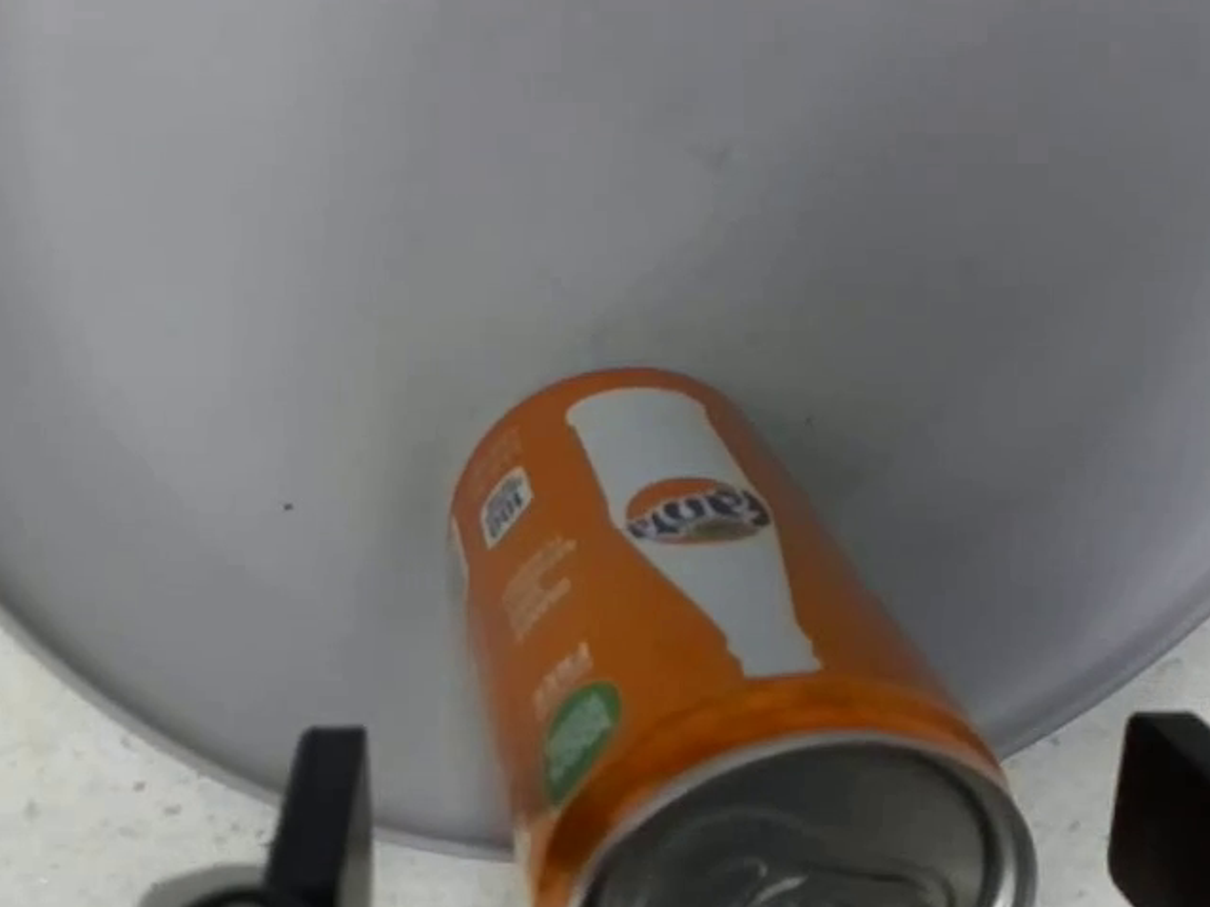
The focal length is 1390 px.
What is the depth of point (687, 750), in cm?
14.7
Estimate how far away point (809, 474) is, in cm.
24.3
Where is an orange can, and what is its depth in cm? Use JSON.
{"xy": [769, 837], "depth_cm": 15.2}
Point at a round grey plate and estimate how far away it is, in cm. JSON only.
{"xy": [1041, 210], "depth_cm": 22.5}
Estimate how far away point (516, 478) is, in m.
0.201
